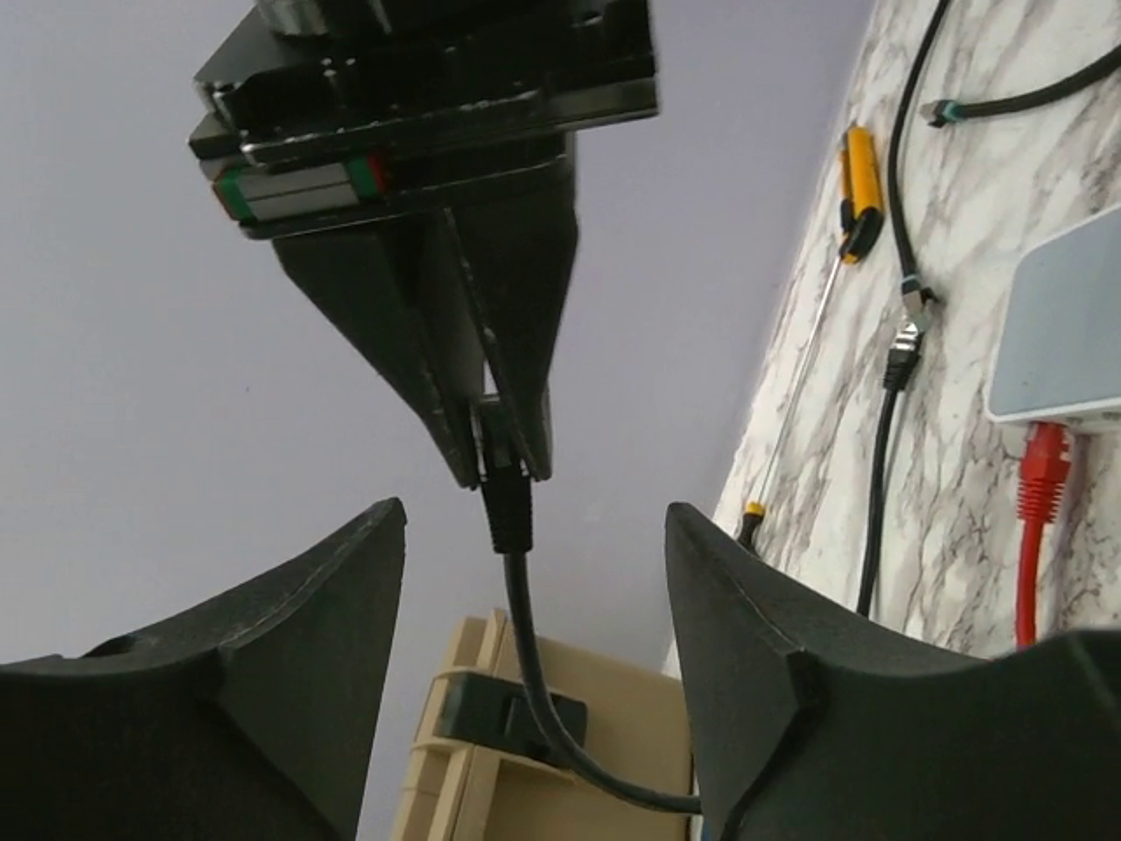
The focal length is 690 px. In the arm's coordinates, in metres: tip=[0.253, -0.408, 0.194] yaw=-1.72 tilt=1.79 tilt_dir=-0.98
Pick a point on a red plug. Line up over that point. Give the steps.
Red plug: at (1044, 465)
Spot straight below the gripper: right of the picture
Offset right in the picture ≈ 0.053 m, after correcting for the viewing angle (in raw pixels, the point is left of the landing spot)
Offset up in the picture ≈ 0.080 m
Picture right, in the arm's axes = (cos(yaw), sin(yaw)) = (cos(-1.72), sin(-1.72)) = (-0.149, -0.989)
Picture up, in the arm's axes = (-sin(yaw), cos(yaw)) = (0.989, -0.149)
Move = offset right × picture right + offset up × picture up = 0.053 × (-0.149, -0.989) + 0.080 × (0.989, -0.149) = (0.071, -0.064) m
Goal = tip + move = (0.253, -0.408) + (0.071, -0.064) = (0.324, -0.472) m
Distance to move = √(0.071² + (-0.064)²) = 0.096 m
Already lined up (within 0.02 m)? 0.096 ≥ 0.02, so no
